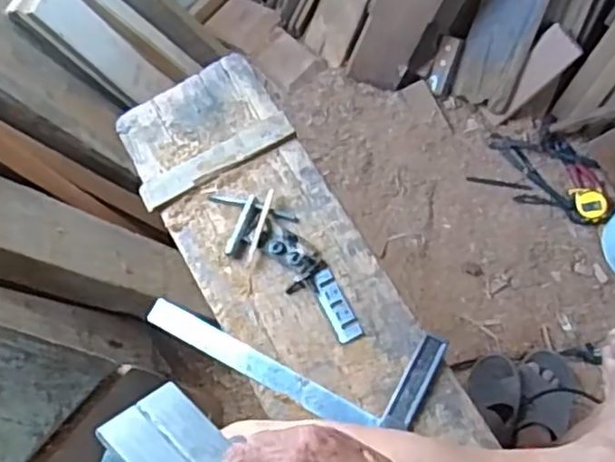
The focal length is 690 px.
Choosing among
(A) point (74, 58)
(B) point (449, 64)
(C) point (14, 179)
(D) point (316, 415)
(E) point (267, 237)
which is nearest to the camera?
(D) point (316, 415)

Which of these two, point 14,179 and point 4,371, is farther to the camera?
point 14,179

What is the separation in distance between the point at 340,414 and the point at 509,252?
0.795m

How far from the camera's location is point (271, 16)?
1.554 metres

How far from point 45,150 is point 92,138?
95 mm

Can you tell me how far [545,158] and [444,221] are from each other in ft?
0.845

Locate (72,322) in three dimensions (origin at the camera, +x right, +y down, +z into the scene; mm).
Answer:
(-364, 141, 1074)

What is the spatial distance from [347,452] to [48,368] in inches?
20.29

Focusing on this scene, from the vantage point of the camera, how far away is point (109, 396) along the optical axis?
950 mm

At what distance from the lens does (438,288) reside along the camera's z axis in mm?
1375

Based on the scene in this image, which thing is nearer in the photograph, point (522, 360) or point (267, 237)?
point (267, 237)

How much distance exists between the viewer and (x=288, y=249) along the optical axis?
30.64 inches

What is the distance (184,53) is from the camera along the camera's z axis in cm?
137.5

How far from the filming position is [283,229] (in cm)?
78.9

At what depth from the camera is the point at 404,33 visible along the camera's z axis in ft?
4.537

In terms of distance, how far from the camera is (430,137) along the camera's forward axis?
58.09 inches

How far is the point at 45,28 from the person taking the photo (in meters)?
1.112

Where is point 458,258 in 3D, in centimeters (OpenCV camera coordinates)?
(30.4, 5.5, 139.4)

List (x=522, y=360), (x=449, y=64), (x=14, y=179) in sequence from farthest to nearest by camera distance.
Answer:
(x=449, y=64) → (x=522, y=360) → (x=14, y=179)

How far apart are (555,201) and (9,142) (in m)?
1.027

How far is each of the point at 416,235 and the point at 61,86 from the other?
723mm

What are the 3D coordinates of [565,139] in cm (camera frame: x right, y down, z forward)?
(54.5, -19.4, 146.6)

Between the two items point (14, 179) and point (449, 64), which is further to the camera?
point (449, 64)
